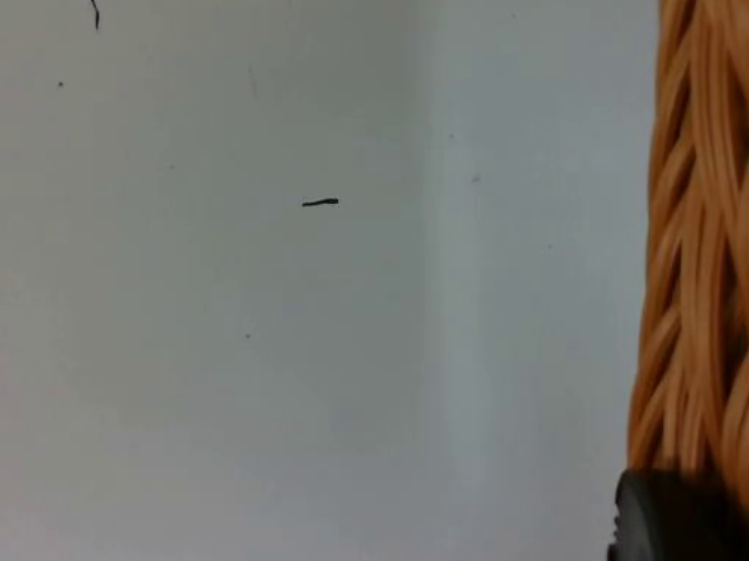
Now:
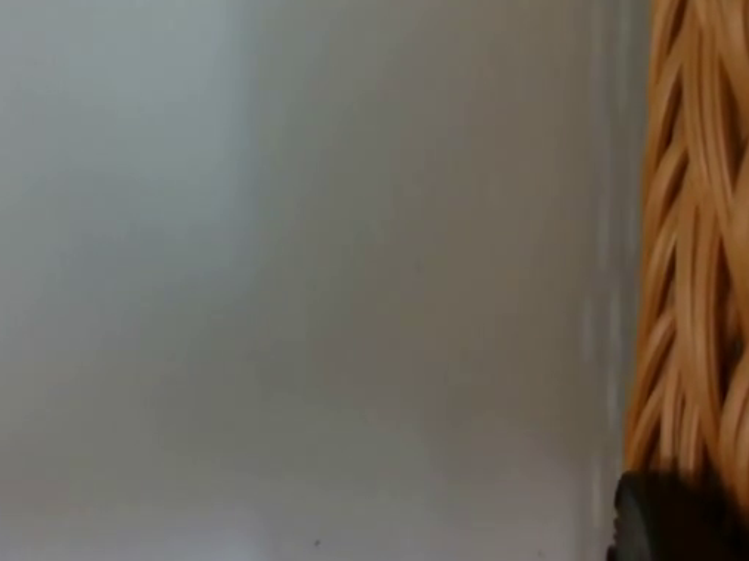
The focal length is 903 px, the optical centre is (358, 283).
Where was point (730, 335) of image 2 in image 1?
moved
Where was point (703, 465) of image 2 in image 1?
on the gripper
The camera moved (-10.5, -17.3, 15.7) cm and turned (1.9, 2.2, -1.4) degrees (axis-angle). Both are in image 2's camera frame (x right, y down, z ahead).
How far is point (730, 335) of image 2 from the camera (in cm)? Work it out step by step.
Match in image 1: it moved, so can't triangulate
Depth by eye: about 10.3 cm
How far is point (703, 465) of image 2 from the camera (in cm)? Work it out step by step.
Match in image 1: it moves with the camera, so can't triangulate
Depth by eye: about 10.6 cm
